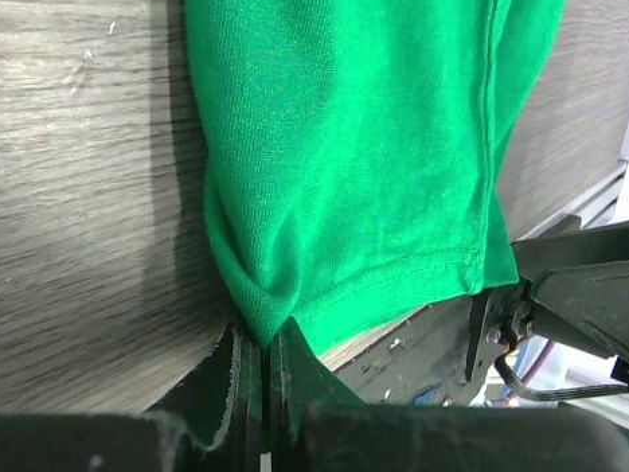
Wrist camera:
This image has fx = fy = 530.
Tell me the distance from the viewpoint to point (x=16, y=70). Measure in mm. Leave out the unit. 89
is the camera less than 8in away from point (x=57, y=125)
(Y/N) Y
